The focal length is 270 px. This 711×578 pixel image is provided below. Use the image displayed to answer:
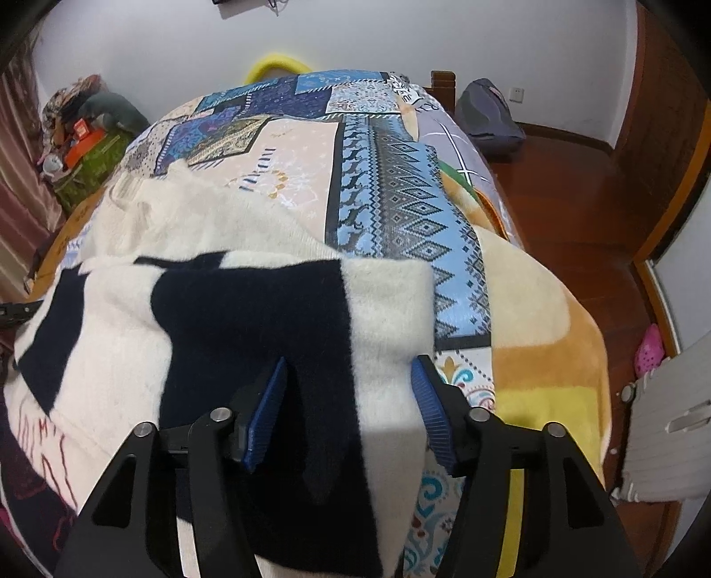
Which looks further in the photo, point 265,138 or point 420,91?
point 420,91

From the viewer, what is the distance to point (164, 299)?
12.3 centimetres

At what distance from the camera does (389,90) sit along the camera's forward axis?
42.2 cm

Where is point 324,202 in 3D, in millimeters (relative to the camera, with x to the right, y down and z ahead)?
(-15, -61, 172)

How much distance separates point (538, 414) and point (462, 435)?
0.284 feet

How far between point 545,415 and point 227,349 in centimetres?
16.7

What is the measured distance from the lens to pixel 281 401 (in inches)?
3.72

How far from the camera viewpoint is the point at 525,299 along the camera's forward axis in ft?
0.437

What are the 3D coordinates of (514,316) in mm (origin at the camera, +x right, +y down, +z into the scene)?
(92, 11, 130)

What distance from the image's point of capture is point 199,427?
0.206 feet

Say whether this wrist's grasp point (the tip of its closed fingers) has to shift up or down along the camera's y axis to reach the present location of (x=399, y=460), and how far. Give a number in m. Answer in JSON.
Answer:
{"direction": "down", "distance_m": 0.028}

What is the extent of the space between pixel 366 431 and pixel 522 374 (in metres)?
0.090

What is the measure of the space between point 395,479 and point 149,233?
0.782 feet

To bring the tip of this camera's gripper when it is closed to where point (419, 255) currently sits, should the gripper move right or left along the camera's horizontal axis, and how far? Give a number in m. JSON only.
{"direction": "right", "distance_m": 0.039}

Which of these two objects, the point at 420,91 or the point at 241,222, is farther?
the point at 420,91

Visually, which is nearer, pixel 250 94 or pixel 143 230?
pixel 143 230

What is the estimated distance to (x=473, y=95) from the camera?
95.6 centimetres

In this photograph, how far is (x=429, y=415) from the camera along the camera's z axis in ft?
0.283

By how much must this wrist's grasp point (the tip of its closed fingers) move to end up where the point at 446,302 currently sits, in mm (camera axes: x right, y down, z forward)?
(51, -33, 8)

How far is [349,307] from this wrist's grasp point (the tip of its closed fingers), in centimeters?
3.5

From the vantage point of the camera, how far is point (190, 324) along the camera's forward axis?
0.383 feet

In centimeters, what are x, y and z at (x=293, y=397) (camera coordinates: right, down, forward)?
(-2.1, 4.0, 10.1)

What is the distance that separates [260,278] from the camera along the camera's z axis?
0.128m

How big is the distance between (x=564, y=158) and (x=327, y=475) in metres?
1.766

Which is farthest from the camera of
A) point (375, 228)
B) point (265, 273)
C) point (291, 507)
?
point (375, 228)

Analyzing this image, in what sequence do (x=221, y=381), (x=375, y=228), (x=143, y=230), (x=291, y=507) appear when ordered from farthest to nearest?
(x=143, y=230) > (x=375, y=228) > (x=221, y=381) > (x=291, y=507)

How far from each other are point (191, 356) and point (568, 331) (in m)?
0.211
